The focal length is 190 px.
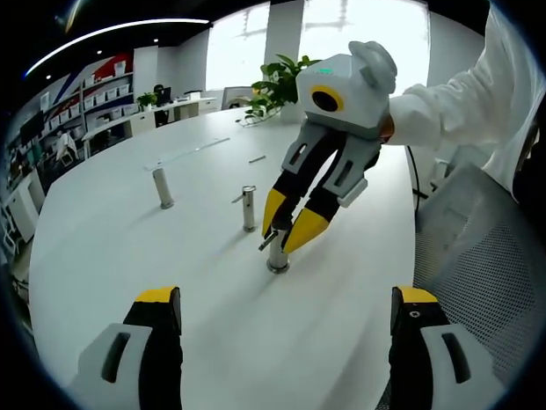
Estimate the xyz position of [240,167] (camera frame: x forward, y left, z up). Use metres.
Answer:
(0.406, 0.073, 0.083)

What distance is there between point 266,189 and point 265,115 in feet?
2.291

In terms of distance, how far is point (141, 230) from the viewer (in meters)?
0.231

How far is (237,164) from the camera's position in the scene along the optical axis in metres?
0.415

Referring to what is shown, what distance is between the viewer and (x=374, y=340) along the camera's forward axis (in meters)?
0.125

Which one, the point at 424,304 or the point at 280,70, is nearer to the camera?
the point at 424,304

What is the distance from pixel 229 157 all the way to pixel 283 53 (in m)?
2.736

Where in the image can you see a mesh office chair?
[482,259]

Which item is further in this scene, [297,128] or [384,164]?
[297,128]

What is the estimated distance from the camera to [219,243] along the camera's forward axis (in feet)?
0.747

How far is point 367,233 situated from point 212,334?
244 mm

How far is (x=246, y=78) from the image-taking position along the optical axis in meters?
2.814

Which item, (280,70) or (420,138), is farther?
(280,70)

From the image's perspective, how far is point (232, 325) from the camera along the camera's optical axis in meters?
0.145

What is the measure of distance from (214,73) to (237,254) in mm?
4288

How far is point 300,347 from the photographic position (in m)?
0.128

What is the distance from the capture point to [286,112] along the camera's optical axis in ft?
2.664

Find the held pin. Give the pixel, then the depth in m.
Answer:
(277,254), 0.185 m

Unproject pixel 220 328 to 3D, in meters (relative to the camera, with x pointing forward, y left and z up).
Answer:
(0.140, 0.051, -0.114)
